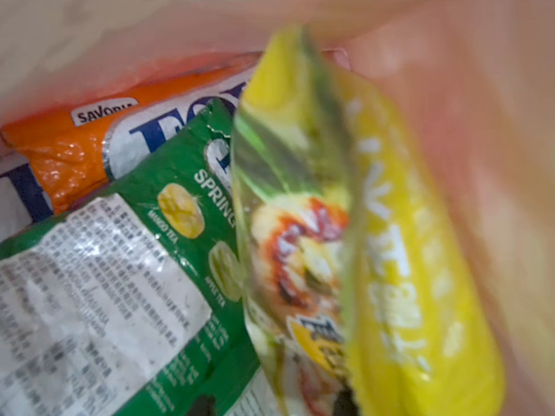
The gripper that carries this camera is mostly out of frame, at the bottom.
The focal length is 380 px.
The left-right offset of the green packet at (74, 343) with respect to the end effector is 5.9 cm left.
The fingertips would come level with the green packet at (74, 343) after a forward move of 1.9 cm.
